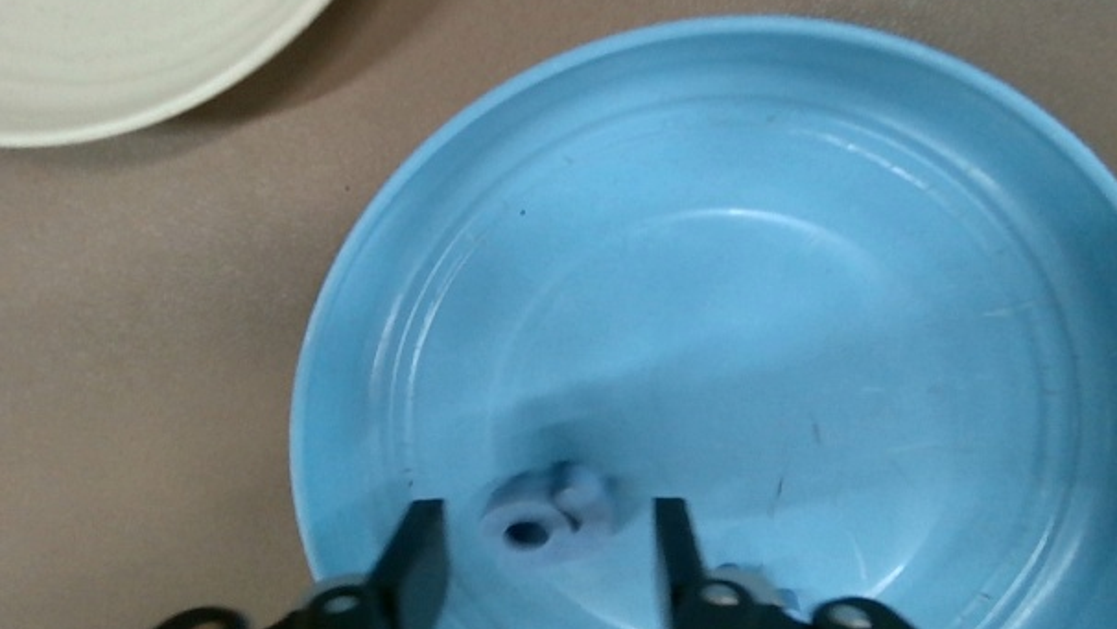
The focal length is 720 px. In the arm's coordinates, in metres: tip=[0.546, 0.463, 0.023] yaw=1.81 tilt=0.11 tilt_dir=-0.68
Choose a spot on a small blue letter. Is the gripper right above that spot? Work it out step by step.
Small blue letter: at (548, 511)
Going straight down, the gripper lands at: (548, 527)
Gap right in the image ≈ 0.000 m
Gap up in the image ≈ 0.004 m
Image right, in the arm's axes = (cos(yaw), sin(yaw)) = (cos(1.81), sin(1.81)) = (-0.237, 0.972)
Image up, in the arm's axes = (-sin(yaw), cos(yaw)) = (-0.972, -0.237)
Move = gap right * image right + gap up * image up = 0.000 * (-0.237, 0.972) + 0.004 * (-0.972, -0.237) = (-0.004, -0.001) m
Target = tip + move = (0.546, 0.463) + (-0.004, -0.001) = (0.542, 0.462) m
Length of the move = sqrt((-0.004)^2 + (-0.001)^2) = 0.004 m
Lined up (within 0.02 m)? 0.004 < 0.02, so yes
